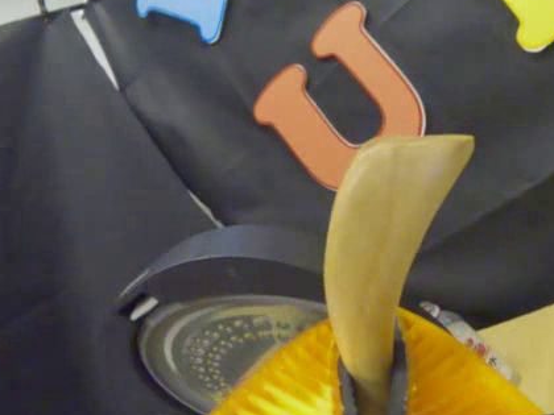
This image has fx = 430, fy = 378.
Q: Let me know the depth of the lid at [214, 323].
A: Along the camera's viewing axis, the lid at [214, 323] is 0.230 m out.
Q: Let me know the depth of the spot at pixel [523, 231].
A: Along the camera's viewing axis, the spot at pixel [523, 231] is 0.597 m out.
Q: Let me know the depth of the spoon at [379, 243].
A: Along the camera's viewing axis, the spoon at [379, 243] is 0.097 m out.
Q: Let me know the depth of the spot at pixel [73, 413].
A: Along the camera's viewing axis, the spot at pixel [73, 413] is 0.689 m out.
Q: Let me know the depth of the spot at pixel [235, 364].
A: Along the camera's viewing axis, the spot at pixel [235, 364] is 0.256 m out.
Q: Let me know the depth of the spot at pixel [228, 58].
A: Along the camera's viewing axis, the spot at pixel [228, 58] is 0.823 m out.
